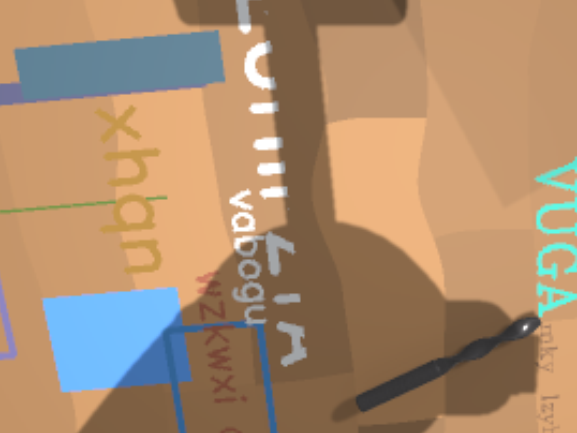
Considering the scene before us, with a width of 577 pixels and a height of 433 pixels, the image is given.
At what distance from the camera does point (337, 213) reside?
22.1 centimetres

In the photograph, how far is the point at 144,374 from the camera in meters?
0.236

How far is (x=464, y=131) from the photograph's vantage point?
0.213 meters

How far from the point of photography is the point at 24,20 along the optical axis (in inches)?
8.65

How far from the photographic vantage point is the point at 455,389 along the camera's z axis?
0.747 ft

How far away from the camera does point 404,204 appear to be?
0.718 ft
